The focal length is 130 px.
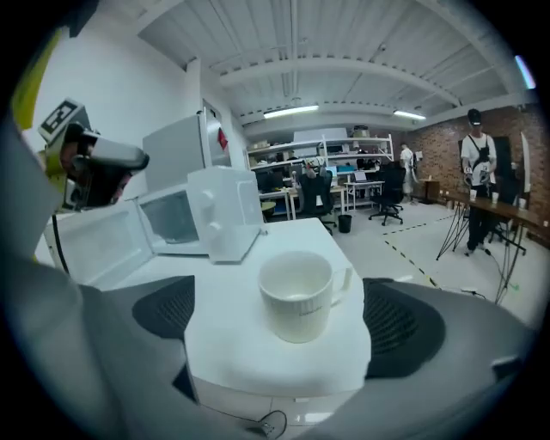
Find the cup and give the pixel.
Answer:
[296,296]

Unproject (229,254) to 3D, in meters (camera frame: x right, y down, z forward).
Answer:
(-0.122, 0.096, 0.328)

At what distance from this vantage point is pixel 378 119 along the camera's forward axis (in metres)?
2.657

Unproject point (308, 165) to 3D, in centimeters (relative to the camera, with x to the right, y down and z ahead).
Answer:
(45.2, -71.7, 165.7)

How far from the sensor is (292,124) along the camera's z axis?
318.9cm

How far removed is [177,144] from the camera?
0.636 m

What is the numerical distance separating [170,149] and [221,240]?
2.604 feet

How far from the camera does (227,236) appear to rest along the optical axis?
1.024 ft

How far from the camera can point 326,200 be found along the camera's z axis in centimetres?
190.5

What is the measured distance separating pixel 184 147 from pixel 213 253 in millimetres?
725

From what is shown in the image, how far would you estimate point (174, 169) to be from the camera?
672 mm

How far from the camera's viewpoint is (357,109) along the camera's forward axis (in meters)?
2.494

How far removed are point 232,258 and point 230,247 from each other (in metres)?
0.034

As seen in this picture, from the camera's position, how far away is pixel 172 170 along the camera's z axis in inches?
26.48
